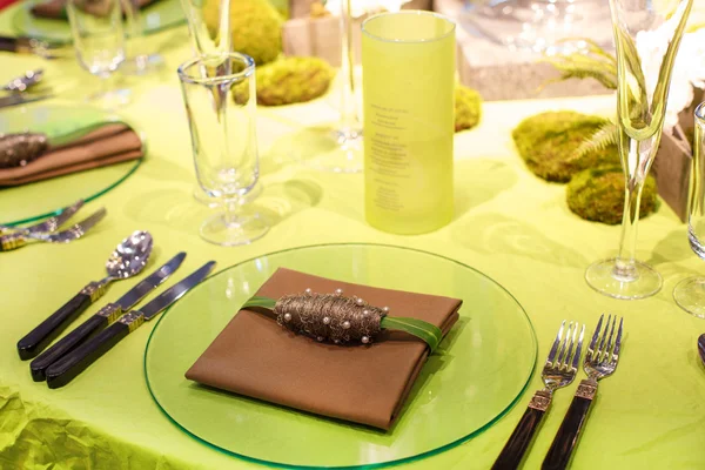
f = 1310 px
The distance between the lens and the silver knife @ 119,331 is 105.2 cm.
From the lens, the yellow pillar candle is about 115.4 cm away.
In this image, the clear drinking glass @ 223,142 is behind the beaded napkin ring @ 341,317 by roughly 19.5 cm.
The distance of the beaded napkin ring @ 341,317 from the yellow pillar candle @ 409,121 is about 24.1 cm.
